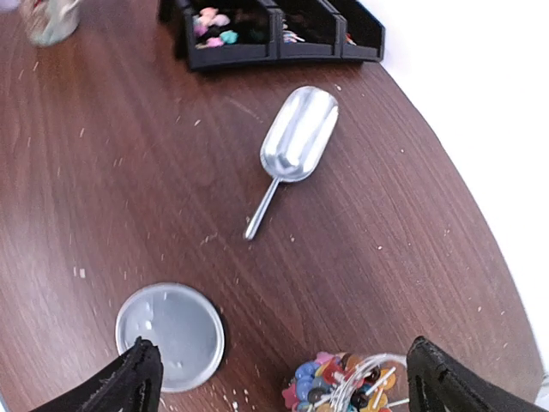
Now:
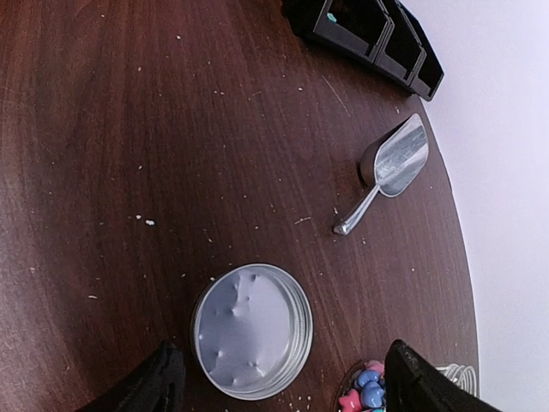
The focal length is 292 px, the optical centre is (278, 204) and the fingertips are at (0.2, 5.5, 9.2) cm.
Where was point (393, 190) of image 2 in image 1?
[303, 173]
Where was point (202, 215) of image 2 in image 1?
[117, 259]
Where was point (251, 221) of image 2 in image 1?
[157, 253]
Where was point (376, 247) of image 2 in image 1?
[312, 239]
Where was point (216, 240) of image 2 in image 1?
[130, 275]
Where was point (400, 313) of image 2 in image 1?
[365, 298]
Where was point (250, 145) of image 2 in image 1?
[149, 193]
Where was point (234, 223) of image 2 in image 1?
[142, 259]
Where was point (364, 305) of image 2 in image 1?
[303, 299]
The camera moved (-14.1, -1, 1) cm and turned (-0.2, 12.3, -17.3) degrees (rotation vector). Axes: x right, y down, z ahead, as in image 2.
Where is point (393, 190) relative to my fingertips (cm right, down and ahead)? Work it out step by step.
In image 1: (303, 173)
Lens distortion: small
Corrected for the turn = (303, 173) rotated by (0.2, -12.3, 17.3) degrees = (249, 171)
Shift in x = 249 − 393 = -144 px
Pixels from centre = 249 − 278 = -29 px
Depth = (focal length × move right − pixels from centre × move ahead) ÷ shift = (292 × (-14.1) − (-29) × 1) ÷ (-144) = (-4117.2 − (-29)) ÷ (-144) = -4088.2 ÷ (-144) = 28.4 cm
Right of the camera ≈ 11.8 cm
Down from the camera ≈ -1.4 cm
Offset = (right, down, depth) − fingertips = (11.8, -1.4, 28.4) − (0.2, 5.5, 9.2) = (11.6, -6.9, 19.2) cm
If I closed now, would that point be between the fingertips? no
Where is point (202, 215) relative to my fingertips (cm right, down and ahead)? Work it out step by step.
In image 1: (117, 259)
Lens distortion: too large to triangulate
Estimated depth ≈ 17.3 cm
Right of the camera = (x − centre x) × depth ÷ focal length = (202 − 278) × 17.3 ÷ 292 = -4.5 cm
Down from the camera = (y − centre y) × depth ÷ focal length = (215 − 204) × 17.3 ÷ 292 = 0.7 cm
Offset = (right, down, depth) − fingertips = (-4.5, 0.7, 17.3) − (0.2, 5.5, 9.2) = (-4.7, -4.8, 8.1) cm
If I closed now, would that point be between the fingertips? no
